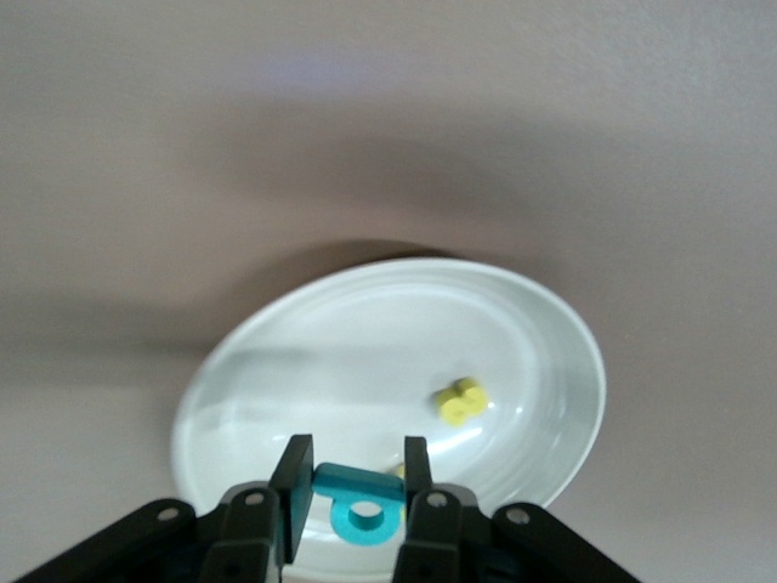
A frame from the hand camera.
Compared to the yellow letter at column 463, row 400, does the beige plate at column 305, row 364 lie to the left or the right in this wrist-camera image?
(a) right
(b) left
b

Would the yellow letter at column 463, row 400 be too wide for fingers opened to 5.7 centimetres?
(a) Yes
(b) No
b

